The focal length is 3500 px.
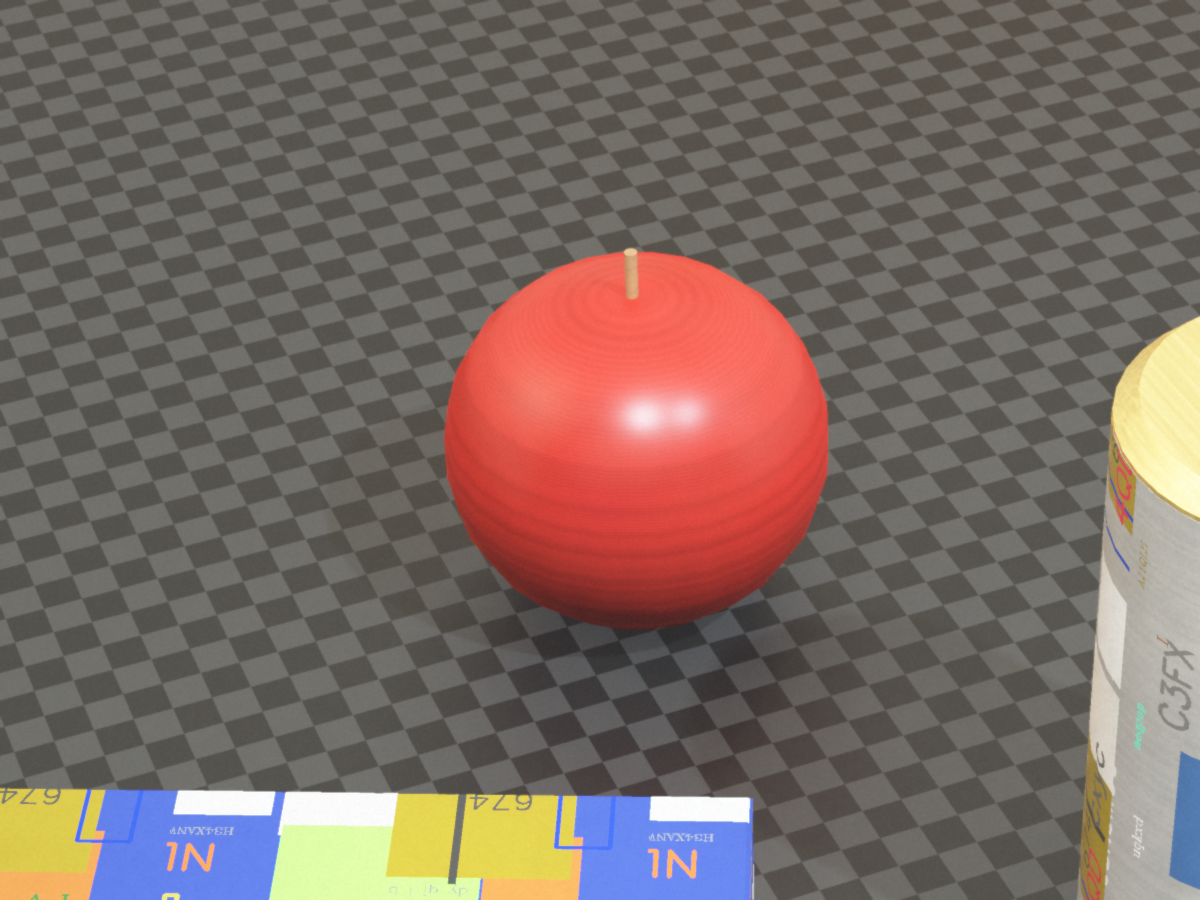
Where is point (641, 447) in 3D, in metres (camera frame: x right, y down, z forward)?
(0.008, 0.000, 0.663)

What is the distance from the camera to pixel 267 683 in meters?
0.700

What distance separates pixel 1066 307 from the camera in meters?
0.793

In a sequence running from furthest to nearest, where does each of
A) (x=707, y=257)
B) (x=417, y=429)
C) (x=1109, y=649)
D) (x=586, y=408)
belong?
(x=707, y=257) > (x=417, y=429) > (x=586, y=408) > (x=1109, y=649)

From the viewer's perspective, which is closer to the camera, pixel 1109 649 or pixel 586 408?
pixel 1109 649

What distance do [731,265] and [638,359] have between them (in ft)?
0.485

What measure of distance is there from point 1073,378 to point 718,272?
0.372 ft

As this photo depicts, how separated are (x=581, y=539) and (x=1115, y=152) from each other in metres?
0.234

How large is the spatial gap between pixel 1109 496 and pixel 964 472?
0.575 ft

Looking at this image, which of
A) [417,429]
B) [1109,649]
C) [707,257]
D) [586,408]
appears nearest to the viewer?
[1109,649]

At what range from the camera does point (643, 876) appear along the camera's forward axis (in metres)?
0.514

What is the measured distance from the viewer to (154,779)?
0.678m

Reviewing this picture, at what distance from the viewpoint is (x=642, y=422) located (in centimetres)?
66.3

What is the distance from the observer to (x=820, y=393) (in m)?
0.694

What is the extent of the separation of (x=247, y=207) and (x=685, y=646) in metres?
0.193

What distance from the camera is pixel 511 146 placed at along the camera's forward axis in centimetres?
85.4

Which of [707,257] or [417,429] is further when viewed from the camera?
[707,257]

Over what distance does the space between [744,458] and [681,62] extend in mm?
236

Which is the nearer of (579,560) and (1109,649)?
(1109,649)

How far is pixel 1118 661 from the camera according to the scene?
580 millimetres

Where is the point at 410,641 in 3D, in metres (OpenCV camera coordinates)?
(-0.038, 0.039, 0.709)

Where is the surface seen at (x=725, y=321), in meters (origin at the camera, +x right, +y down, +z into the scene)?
(0.024, -0.025, 0.677)

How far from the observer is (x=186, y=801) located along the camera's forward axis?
0.530 m
